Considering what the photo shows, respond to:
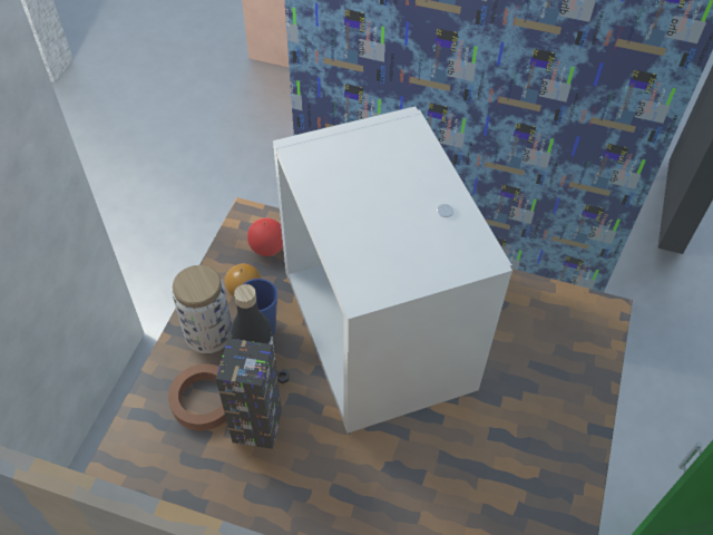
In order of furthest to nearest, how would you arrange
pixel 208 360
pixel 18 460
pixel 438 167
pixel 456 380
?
pixel 208 360
pixel 456 380
pixel 438 167
pixel 18 460

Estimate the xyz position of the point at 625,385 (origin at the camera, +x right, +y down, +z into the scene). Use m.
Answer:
(0.707, 0.309, 2.120)

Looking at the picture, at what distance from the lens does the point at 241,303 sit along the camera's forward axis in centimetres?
115.0

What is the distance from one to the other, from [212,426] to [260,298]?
8.94 inches

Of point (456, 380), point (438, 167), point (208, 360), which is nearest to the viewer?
point (438, 167)

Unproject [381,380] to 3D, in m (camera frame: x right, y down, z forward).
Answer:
(0.037, 0.165, 1.175)

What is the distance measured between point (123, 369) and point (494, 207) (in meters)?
1.052

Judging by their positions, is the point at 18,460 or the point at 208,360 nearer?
the point at 18,460

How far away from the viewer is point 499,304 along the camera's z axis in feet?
3.677

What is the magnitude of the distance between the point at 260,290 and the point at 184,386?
0.198 meters

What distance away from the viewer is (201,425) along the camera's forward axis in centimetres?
126.0

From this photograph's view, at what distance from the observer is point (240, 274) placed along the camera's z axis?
54.61 inches

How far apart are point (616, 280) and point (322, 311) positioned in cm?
123.3

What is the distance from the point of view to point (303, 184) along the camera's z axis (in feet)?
3.761

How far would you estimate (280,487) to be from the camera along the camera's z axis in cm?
122.1

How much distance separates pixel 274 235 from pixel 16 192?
0.487 m

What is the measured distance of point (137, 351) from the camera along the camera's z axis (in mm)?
2162

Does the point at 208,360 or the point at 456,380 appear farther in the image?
the point at 208,360

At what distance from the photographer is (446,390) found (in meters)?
1.281

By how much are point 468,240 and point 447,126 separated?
0.658 metres

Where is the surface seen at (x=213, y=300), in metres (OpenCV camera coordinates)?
(-0.223, 0.051, 1.253)

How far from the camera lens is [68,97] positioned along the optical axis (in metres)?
2.757
